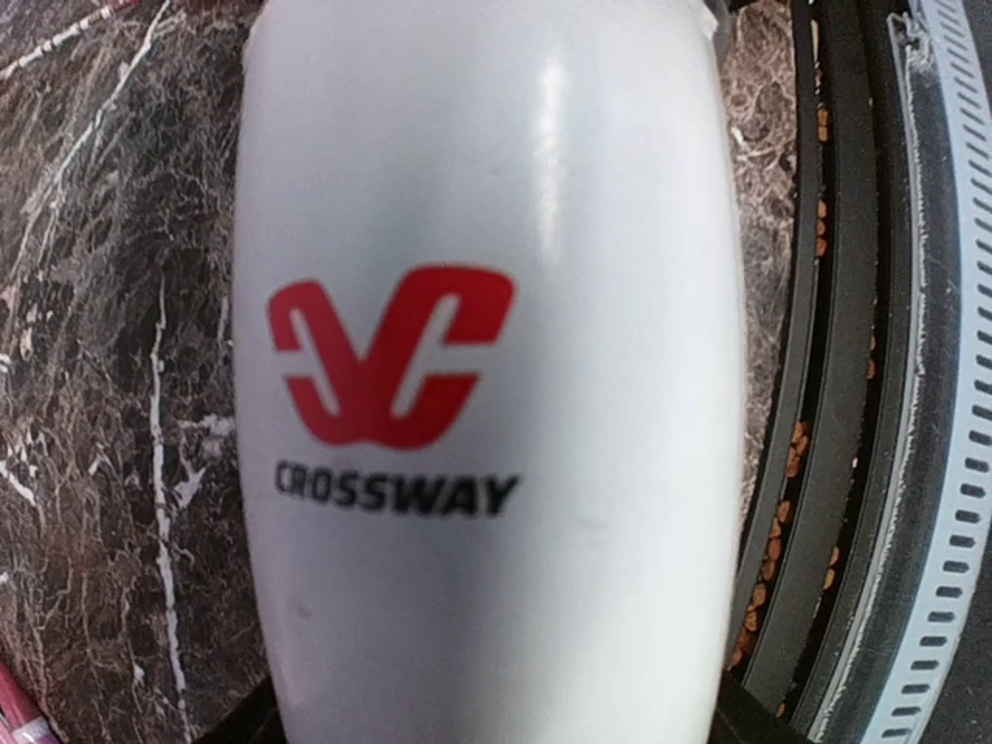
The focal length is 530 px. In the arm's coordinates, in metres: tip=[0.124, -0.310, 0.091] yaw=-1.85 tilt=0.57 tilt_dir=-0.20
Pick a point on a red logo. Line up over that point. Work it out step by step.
Red logo: pixel (366, 383)
Going straight down, the gripper lands at: (505, 570)
Gap right in the image ≈ -0.009 m
Gap up in the image ≈ 0.046 m
Image right, in the arm's axes = (cos(yaw), sin(yaw)) = (cos(-1.85), sin(-1.85)) = (-0.276, -0.961)
Image up, in the arm's axes = (-sin(yaw), cos(yaw)) = (0.961, -0.276)
Move = gap right × image right + gap up × image up = -0.009 × (-0.276, -0.961) + 0.046 × (0.961, -0.276) = (0.047, -0.004) m
Target = tip + move = (0.124, -0.310) + (0.047, -0.004) = (0.171, -0.314) m
Distance to move = √(0.047² + (-0.004)²) = 0.047 m
Lined up to begin with (within 0.02 m)? 0.047 ≥ 0.02, so no
